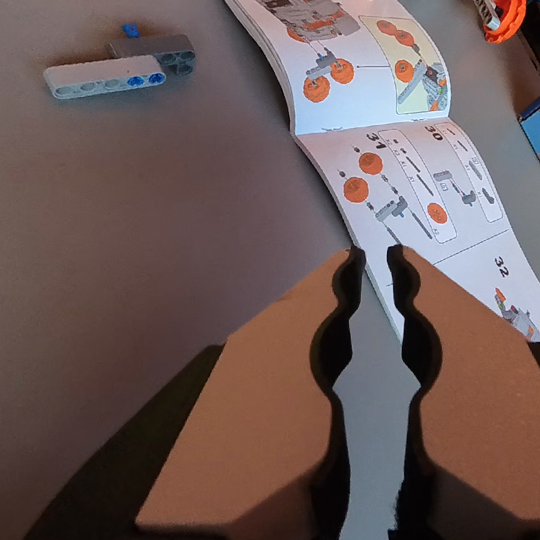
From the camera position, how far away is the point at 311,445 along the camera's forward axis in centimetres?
7.4

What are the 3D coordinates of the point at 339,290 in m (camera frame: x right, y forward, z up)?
(0.017, 0.112, -0.005)

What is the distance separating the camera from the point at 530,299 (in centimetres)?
26.0

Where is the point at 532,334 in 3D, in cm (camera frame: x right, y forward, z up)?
(15.2, 24.9, -3.8)

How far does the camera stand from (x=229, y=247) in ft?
0.653

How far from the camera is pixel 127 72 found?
0.199m

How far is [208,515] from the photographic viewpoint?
0.221ft

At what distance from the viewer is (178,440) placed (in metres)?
0.080

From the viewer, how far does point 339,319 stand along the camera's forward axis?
0.104 metres

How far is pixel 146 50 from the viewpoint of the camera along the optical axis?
20.4 cm

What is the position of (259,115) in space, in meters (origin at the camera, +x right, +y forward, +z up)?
(-0.001, 0.233, 0.071)

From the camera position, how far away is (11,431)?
0.150 meters
